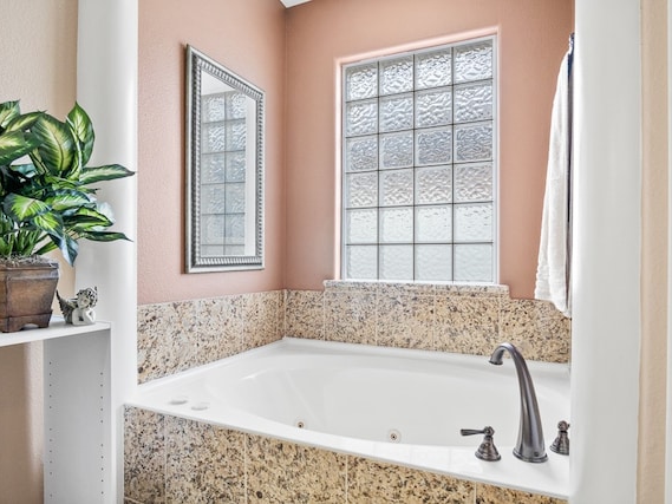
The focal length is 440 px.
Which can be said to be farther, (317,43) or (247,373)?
(317,43)

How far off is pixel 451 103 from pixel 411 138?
30 centimetres

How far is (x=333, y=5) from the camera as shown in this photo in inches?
106

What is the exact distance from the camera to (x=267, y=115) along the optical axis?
266cm

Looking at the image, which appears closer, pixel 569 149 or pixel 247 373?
pixel 569 149

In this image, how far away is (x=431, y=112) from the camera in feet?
8.39

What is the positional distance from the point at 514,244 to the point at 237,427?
1620mm

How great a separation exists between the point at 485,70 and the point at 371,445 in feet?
6.80

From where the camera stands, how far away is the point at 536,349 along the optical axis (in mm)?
2140

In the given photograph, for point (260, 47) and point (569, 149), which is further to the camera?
point (260, 47)

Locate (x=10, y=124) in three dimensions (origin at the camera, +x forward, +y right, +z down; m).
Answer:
(1.09, -0.78, -0.31)

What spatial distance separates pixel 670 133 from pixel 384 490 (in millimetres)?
1046

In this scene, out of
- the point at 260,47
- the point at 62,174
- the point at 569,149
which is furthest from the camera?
the point at 260,47

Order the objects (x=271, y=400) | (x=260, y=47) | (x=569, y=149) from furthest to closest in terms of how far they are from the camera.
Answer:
(x=260, y=47) → (x=271, y=400) → (x=569, y=149)

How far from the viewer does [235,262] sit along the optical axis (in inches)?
93.4

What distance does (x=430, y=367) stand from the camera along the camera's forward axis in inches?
86.5

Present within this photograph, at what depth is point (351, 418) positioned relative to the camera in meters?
2.20

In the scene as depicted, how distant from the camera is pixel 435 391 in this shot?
2080 millimetres

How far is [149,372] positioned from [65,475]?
0.46 meters

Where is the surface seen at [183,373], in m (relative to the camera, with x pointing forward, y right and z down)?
(2.01, -0.69, 0.55)

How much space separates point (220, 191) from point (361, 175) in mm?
910

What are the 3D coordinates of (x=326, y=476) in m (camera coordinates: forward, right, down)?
(1.24, -0.03, 0.63)

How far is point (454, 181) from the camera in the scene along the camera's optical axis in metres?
2.50
